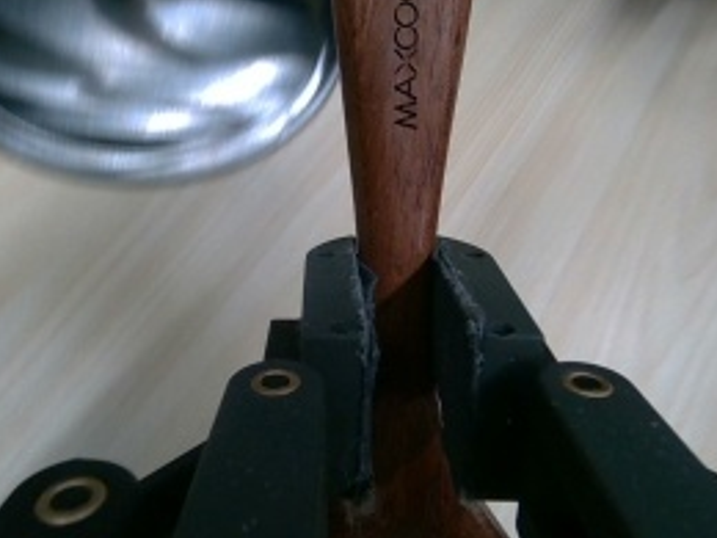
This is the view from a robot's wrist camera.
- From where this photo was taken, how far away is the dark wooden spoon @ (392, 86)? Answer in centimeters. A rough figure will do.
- 9 cm
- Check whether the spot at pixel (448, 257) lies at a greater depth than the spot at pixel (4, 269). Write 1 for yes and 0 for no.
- 0
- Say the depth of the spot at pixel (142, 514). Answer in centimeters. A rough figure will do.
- 6 cm
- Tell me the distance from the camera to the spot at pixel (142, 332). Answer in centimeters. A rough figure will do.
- 17 cm
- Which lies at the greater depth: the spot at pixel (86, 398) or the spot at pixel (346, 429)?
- the spot at pixel (86, 398)
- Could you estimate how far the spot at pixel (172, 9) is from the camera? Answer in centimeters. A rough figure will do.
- 21 cm
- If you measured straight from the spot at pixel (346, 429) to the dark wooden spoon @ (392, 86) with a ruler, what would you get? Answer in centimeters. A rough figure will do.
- 5 cm
